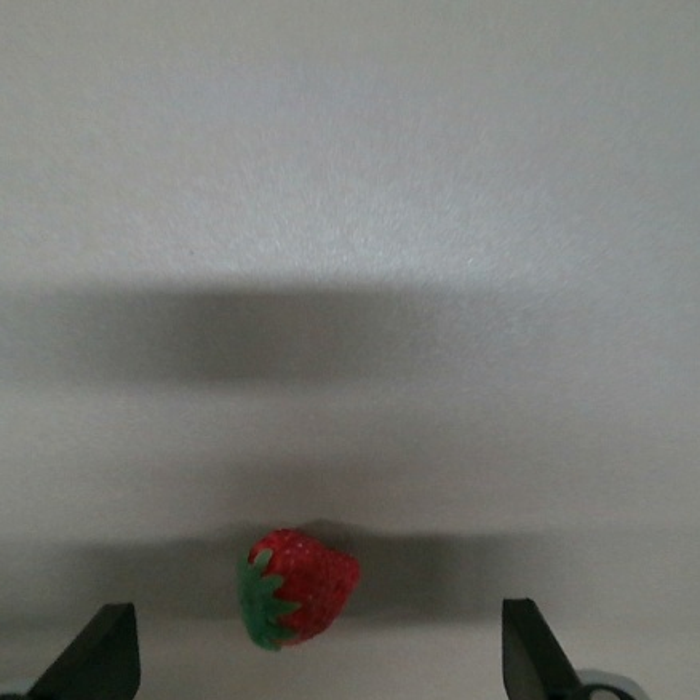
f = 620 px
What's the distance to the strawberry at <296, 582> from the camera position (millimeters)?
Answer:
172
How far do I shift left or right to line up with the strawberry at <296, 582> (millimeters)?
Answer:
7 left
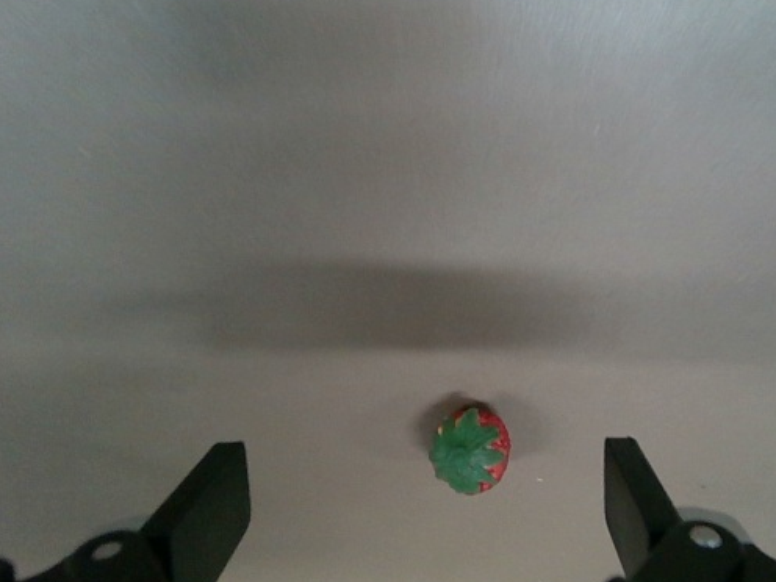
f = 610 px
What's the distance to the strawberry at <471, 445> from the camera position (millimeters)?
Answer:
223
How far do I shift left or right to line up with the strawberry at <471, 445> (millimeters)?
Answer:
13 right
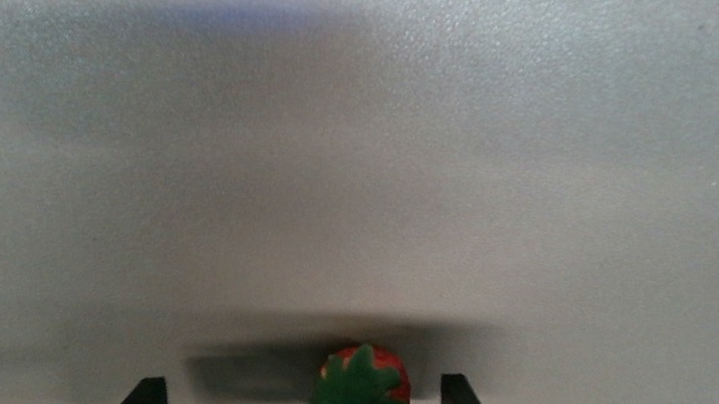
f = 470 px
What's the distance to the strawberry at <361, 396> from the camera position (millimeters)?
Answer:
136
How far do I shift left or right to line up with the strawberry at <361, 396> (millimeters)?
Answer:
18 right
